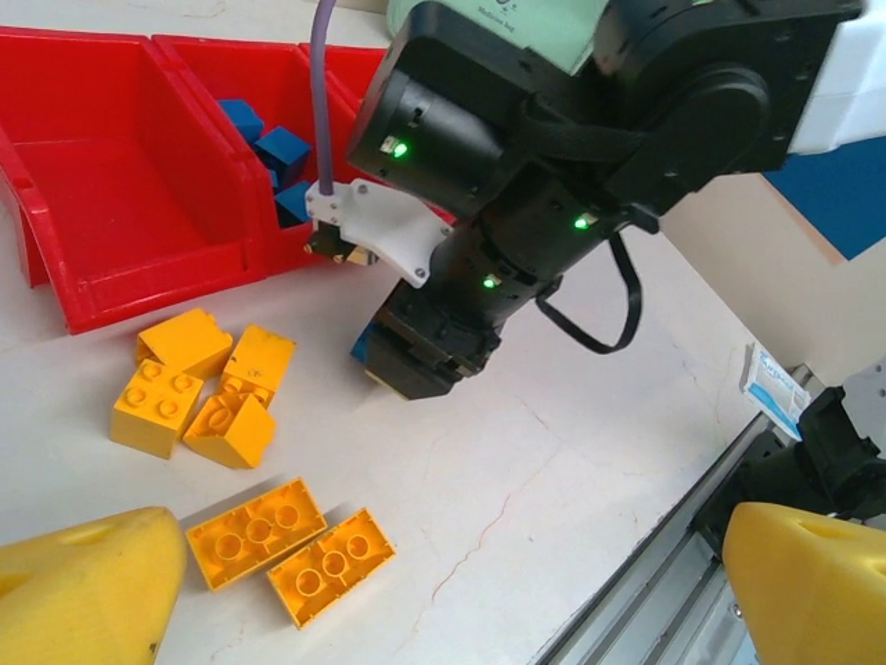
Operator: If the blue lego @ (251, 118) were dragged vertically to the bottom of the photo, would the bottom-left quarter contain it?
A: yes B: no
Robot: A
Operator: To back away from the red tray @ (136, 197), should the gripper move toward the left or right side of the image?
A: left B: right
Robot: B
